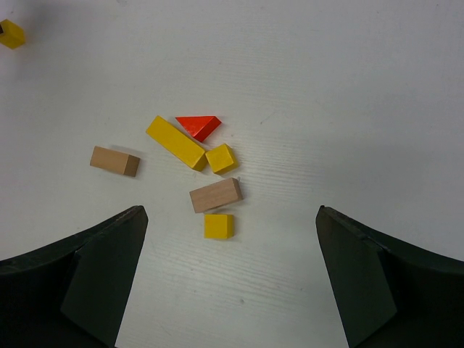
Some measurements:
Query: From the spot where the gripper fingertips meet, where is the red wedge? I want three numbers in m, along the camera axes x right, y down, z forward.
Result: (-0.033, -0.072, 0.162)
